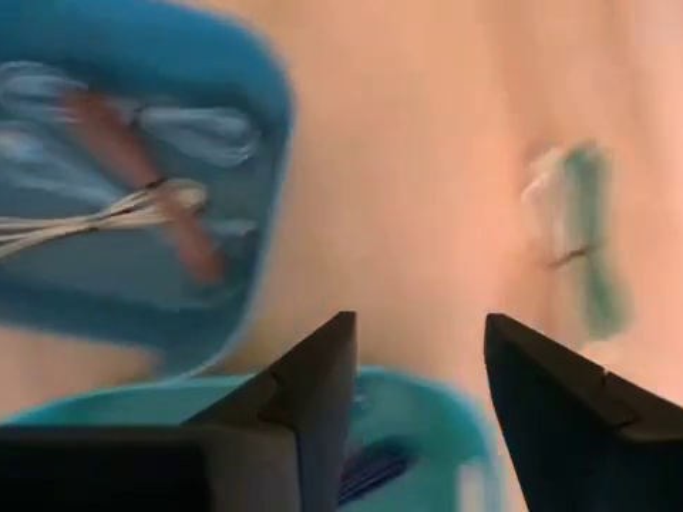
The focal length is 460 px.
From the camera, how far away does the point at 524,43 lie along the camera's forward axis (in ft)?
1.220

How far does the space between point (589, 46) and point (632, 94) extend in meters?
0.056

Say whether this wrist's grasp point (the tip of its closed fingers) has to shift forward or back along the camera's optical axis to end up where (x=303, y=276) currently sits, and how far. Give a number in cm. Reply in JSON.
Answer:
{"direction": "forward", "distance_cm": 25.1}

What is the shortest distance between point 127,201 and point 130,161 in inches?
1.14

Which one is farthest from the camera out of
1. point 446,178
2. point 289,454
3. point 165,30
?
point 446,178

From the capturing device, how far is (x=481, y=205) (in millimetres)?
368

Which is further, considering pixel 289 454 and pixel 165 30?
pixel 165 30

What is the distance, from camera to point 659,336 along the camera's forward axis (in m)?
0.378

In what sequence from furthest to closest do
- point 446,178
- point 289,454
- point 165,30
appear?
point 446,178, point 165,30, point 289,454

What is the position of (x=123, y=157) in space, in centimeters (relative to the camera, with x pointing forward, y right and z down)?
(34.8, -15.7, -7.2)

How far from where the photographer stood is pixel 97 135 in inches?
13.64

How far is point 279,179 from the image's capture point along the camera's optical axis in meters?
0.358

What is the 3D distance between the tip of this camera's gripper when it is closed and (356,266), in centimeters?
25.4

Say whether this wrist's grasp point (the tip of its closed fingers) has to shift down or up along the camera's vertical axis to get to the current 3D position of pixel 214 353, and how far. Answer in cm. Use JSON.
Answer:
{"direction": "down", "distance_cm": 5.4}

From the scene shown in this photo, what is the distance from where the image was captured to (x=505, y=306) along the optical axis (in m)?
0.369

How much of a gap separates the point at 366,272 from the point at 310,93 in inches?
5.72

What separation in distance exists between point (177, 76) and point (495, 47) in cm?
25.1

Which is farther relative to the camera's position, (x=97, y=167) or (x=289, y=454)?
(x=97, y=167)

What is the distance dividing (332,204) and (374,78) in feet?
0.345

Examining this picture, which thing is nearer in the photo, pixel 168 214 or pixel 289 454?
pixel 289 454

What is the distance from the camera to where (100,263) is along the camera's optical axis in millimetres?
347

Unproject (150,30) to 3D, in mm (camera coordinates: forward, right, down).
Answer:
(321, -128, -152)

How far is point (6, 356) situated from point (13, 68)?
0.202 metres

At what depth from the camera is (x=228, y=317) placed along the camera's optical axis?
0.354m

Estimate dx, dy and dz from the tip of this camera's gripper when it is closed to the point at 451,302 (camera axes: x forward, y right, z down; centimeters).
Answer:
(25.8, 6.9, 1.9)

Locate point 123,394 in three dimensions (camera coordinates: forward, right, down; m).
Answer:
(0.348, -0.156, 0.100)

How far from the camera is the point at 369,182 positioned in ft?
1.190
